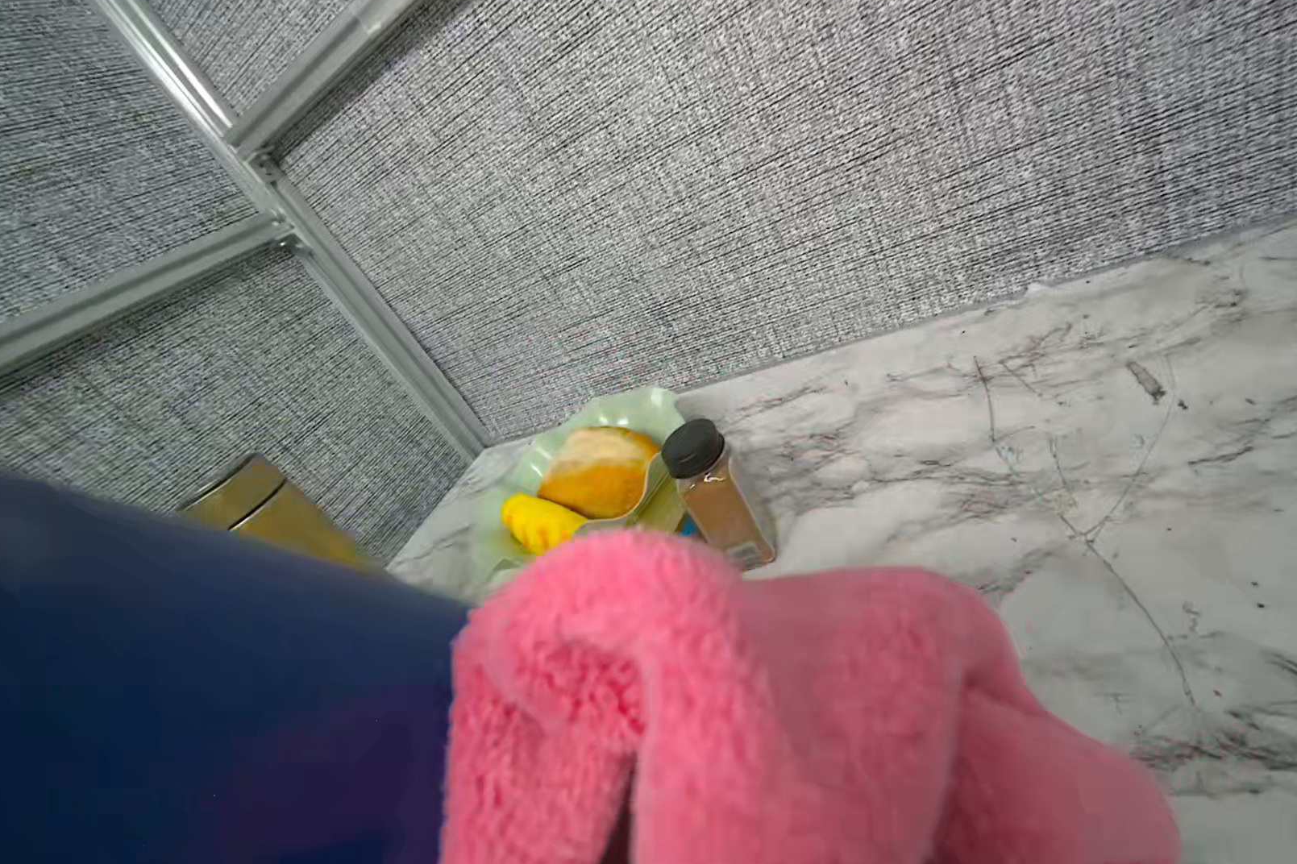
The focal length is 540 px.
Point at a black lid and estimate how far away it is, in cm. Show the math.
Location: (691, 449)
Edge pixels: (667, 466), (717, 430)
Apparent size = √((717 − 667)² + (466 − 430)²) = 62 px
Actual size ≈ 4.0 cm
Depth = focal length × actual size ÷ apparent size = 540 × 4.0 ÷ 62 = 34.8 cm
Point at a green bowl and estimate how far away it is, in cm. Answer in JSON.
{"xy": [642, 409], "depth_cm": 56.7}
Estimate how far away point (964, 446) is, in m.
0.40
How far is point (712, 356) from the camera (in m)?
0.68
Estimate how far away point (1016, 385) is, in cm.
41.6
